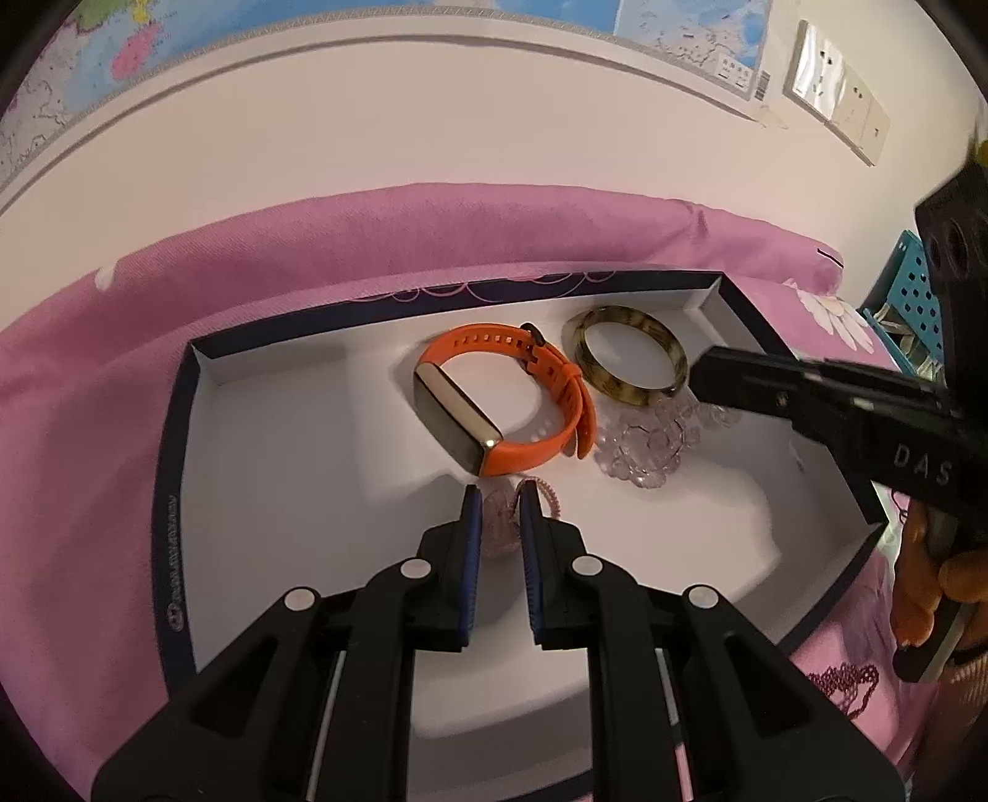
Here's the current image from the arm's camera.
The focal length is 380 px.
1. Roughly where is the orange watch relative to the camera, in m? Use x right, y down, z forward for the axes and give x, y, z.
(-0.009, 0.013, 0.123)
